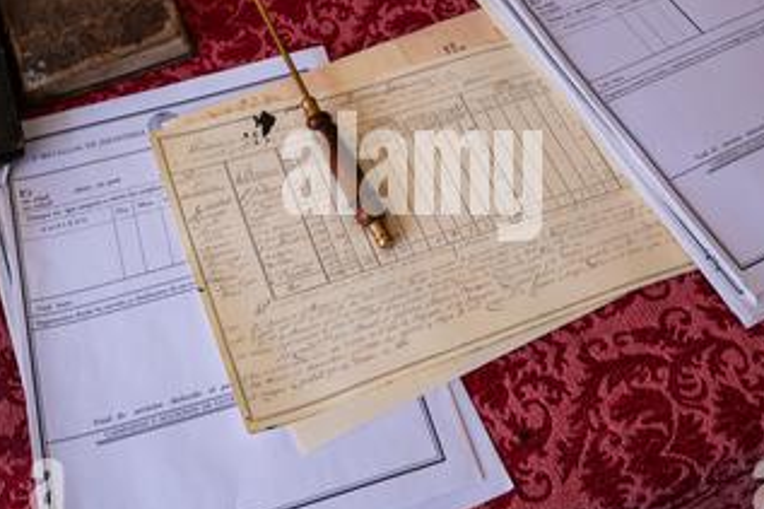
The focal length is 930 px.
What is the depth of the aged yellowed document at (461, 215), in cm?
56.4
